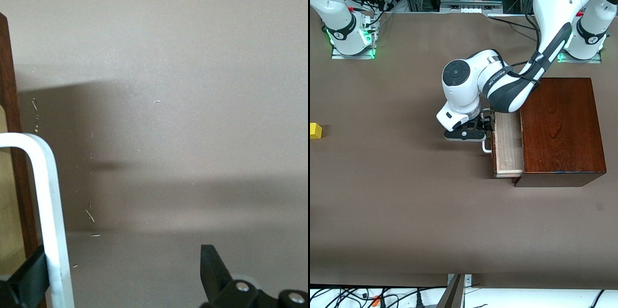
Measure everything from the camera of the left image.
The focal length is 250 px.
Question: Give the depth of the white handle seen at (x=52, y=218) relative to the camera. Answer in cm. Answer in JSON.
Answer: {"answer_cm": 13.0}

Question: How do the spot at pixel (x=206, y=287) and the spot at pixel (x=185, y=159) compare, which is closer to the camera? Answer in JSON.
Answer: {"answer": "spot at pixel (x=206, y=287)"}

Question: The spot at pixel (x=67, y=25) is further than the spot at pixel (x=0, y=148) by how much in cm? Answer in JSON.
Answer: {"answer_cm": 12.1}

